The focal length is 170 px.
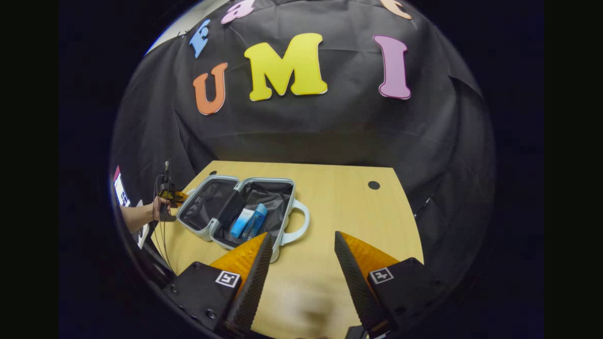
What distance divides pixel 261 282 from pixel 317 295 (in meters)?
0.36

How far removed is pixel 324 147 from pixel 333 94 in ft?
0.98

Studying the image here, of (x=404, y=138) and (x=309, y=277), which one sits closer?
(x=309, y=277)

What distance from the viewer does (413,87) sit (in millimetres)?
507

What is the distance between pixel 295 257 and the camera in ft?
1.40

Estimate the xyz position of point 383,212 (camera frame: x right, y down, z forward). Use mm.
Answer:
(300, 170, 534)

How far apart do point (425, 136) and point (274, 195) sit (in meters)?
0.76

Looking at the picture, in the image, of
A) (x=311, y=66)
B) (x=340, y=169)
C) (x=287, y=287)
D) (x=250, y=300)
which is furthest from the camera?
(x=340, y=169)

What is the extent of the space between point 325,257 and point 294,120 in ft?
2.17

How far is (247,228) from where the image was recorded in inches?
18.64

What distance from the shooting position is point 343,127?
2.370 ft

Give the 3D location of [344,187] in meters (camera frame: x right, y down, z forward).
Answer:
(0.180, 0.085, 0.679)

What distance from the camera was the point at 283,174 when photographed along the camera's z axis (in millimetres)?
818

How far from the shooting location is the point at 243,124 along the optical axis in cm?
84.5

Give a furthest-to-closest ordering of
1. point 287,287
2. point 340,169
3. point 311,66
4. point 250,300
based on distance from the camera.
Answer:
1. point 340,169
2. point 311,66
3. point 287,287
4. point 250,300

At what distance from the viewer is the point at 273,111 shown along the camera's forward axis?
2.485 ft

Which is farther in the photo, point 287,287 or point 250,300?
point 287,287

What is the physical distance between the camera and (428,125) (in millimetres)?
583

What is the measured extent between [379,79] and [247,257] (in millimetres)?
753

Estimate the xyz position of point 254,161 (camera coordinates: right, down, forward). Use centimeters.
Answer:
(-28.8, -6.2, 99.0)

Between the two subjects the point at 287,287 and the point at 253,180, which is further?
the point at 253,180

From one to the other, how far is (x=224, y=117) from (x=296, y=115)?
1.400 ft

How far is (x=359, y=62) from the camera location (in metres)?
0.52
